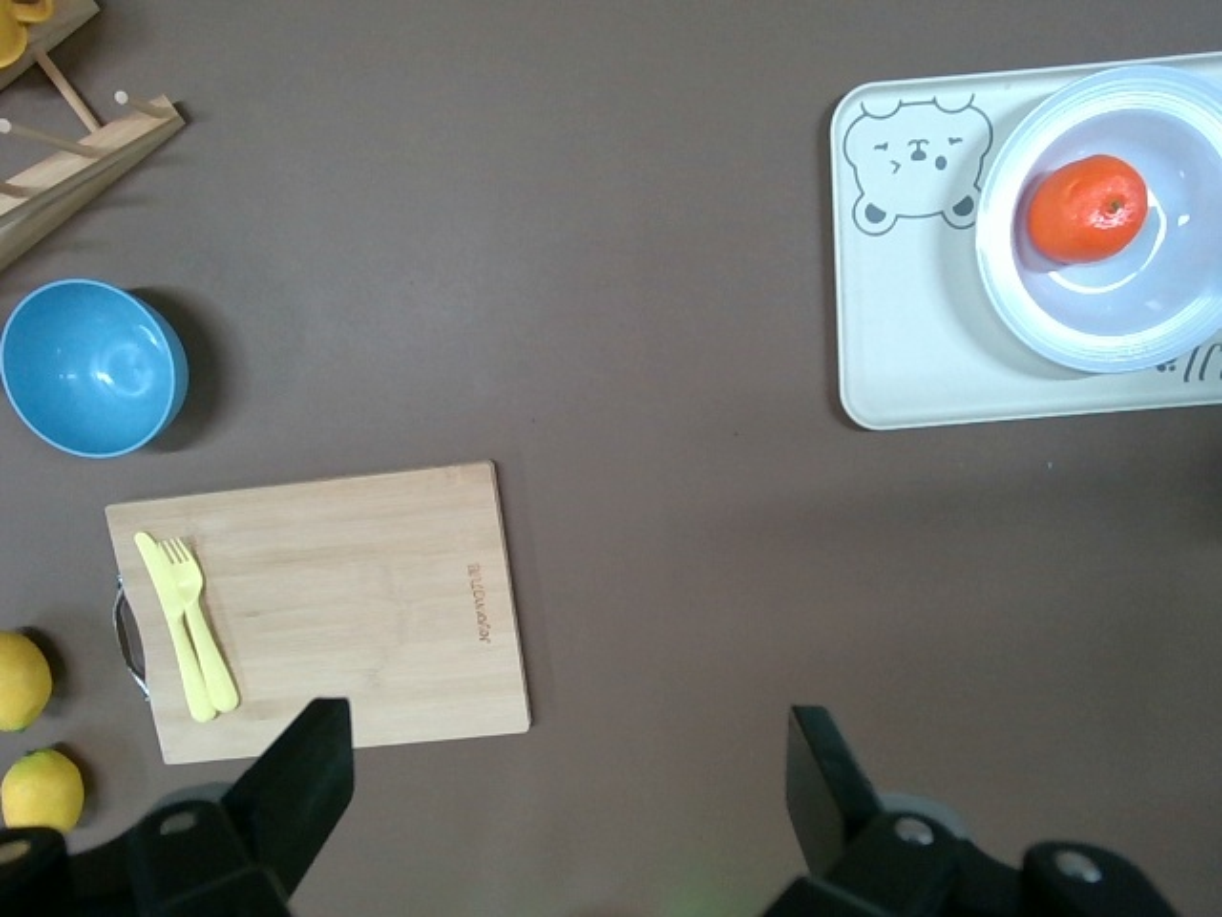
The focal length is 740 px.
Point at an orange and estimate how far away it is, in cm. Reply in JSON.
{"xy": [1089, 209], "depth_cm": 53.5}
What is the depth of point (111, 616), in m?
0.643
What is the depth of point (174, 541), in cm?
61.9
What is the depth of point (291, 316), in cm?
60.2
